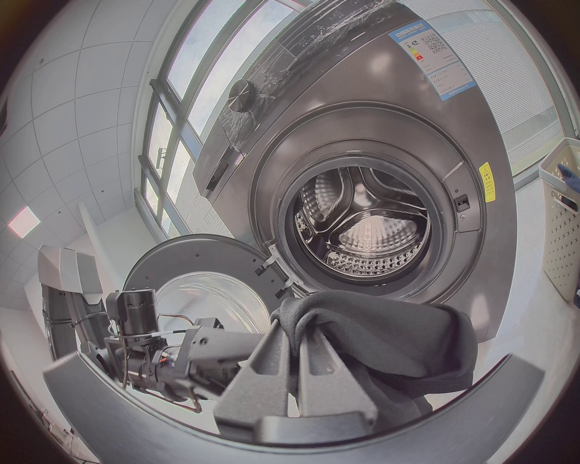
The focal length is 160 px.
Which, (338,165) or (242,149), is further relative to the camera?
(242,149)

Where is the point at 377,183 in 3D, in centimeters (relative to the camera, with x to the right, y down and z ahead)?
(27.0, -14.9, 43.8)

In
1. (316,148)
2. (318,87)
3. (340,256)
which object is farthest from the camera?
(340,256)

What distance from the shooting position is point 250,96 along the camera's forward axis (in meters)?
0.20

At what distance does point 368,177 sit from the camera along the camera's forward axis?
1.451 ft

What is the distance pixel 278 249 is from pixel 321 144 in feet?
0.83

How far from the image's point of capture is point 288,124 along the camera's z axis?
215 millimetres

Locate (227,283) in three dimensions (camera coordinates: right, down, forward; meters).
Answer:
(-0.137, 0.114, 0.318)

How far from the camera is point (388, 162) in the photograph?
181 millimetres

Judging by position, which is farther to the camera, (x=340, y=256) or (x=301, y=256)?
(x=340, y=256)

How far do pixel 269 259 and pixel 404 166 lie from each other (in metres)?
0.33

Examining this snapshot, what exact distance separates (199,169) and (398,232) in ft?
2.16

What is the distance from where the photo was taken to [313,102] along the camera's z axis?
181mm

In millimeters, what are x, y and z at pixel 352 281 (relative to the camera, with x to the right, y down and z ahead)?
(161, 131, 382)

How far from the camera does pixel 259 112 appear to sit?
21.7 cm

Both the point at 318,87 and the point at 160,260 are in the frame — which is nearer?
the point at 318,87

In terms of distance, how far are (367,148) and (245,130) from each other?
20.7 centimetres

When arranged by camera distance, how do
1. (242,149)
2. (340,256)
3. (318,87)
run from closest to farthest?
(318,87) → (242,149) → (340,256)

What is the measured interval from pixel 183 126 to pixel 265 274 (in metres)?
1.90

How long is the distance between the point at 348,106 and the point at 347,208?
1.296 feet

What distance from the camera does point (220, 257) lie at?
0.33 m

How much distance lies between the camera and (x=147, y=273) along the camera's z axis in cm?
25.7

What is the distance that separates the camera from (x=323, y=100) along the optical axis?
174mm
